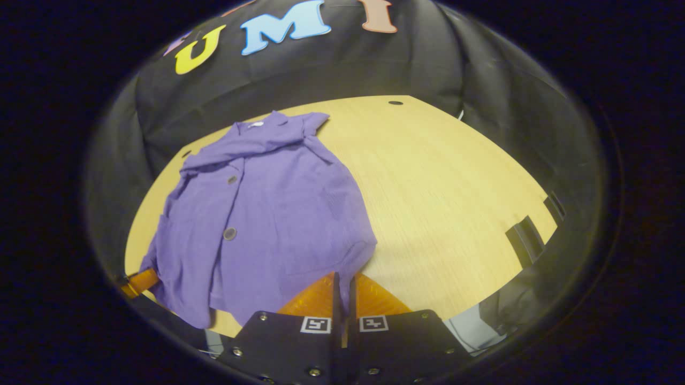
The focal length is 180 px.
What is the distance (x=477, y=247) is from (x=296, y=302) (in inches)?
8.24

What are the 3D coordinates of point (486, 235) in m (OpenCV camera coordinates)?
(0.190, 0.058, 0.164)

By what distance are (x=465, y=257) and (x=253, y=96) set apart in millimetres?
826

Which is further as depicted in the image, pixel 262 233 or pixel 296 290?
pixel 262 233

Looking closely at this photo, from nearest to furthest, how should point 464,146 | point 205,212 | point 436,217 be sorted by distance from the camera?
1. point 436,217
2. point 205,212
3. point 464,146

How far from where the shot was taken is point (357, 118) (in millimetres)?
430

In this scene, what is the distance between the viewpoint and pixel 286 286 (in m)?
0.15

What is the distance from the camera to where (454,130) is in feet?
1.16

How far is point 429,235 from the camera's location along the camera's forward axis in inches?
7.16

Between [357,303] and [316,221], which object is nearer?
[357,303]

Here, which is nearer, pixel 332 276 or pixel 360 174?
pixel 332 276

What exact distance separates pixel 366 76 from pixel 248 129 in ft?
1.68

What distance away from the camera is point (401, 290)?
0.467 feet

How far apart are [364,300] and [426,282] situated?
3.61 inches

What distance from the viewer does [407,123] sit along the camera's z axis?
1.275 ft

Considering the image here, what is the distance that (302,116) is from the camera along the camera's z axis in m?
0.43

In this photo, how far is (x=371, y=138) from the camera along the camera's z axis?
0.34 meters

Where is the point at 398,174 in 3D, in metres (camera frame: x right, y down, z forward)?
(0.087, -0.040, 0.258)

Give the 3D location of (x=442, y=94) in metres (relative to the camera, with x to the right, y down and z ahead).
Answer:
(0.444, -0.523, 0.539)

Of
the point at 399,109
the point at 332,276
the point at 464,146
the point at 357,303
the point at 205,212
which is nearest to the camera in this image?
the point at 357,303

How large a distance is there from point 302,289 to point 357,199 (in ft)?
0.46

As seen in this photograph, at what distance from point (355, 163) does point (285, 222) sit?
0.521 ft

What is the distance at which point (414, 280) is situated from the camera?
0.483ft
